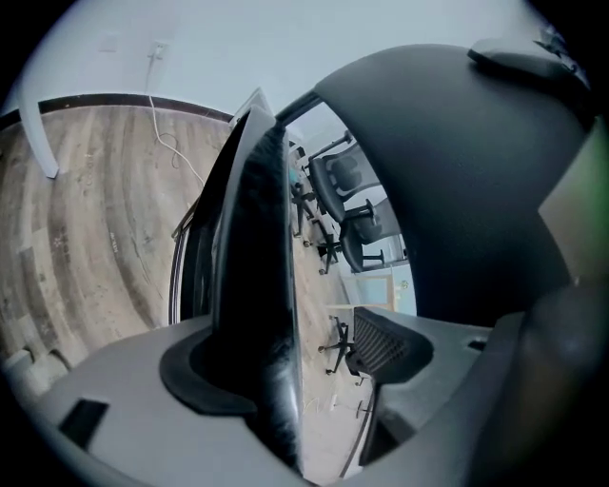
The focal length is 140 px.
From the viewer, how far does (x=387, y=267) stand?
1932mm

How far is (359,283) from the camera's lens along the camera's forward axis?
2.411 m

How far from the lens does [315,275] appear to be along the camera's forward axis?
1.526 meters

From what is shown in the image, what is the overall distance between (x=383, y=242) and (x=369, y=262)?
15.49 inches

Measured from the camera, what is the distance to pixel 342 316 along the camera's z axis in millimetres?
1839

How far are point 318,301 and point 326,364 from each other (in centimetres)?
77.7

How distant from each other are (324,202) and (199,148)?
920 mm

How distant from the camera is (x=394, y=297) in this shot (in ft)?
3.840

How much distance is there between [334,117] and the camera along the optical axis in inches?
30.00

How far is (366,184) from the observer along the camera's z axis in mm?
1327

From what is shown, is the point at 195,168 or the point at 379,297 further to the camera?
the point at 379,297

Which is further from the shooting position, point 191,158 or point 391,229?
point 391,229

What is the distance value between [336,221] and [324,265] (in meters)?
0.831

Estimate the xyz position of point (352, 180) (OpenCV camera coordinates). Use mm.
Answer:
(497, -609, 1322)

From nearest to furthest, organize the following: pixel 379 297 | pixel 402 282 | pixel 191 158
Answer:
pixel 191 158
pixel 402 282
pixel 379 297

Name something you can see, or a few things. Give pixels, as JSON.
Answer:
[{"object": "thin black chair panel", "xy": [252, 238]}]

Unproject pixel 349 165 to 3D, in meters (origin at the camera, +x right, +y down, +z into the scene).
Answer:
(0.456, -0.740, 1.256)

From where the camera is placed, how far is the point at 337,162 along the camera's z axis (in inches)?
49.27
